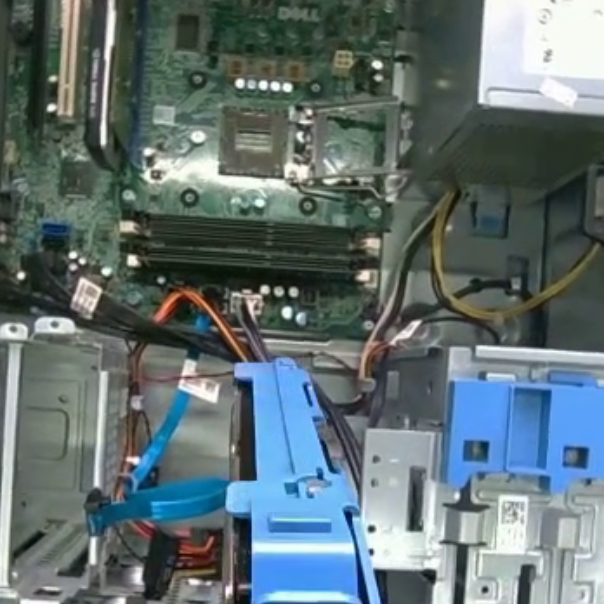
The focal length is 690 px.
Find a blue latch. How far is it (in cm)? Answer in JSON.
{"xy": [566, 427], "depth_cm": 28.7}
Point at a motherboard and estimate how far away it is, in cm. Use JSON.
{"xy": [203, 115], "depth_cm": 43.4}
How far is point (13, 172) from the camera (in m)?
0.432
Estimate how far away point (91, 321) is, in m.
0.375
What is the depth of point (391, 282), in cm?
44.3
